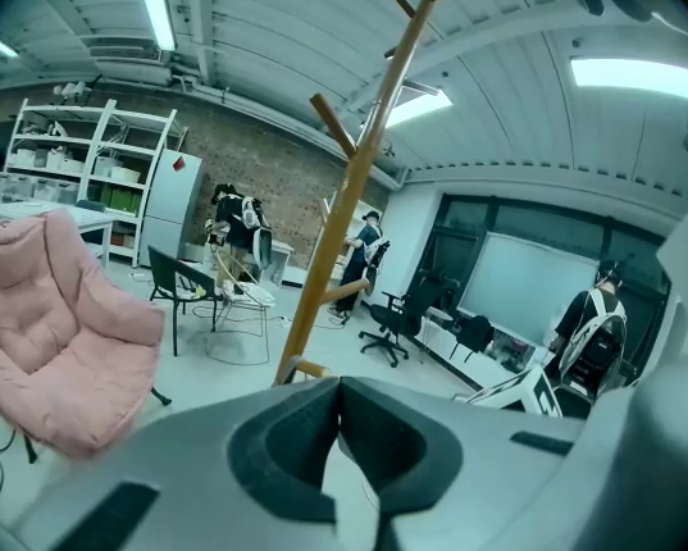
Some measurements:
> The spot at (294,150) is it farther from camera than the rack at (350,201)? True or false?
true
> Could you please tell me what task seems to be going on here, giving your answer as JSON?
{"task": "unclear; the gripper is facing a wooden stand with pegs, possibly to hang something on it or take something off", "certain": false}
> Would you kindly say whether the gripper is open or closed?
Closed, or nearly so
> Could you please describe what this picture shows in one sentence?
A wide-angle view from a gripper shows a wooden stand with pegs in front of it, in a room with a pink padded chair, white shelves, a brick wall, a whiteboard and three people wearing backpack-like gear.
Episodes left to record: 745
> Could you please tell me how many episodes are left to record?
745 episodes
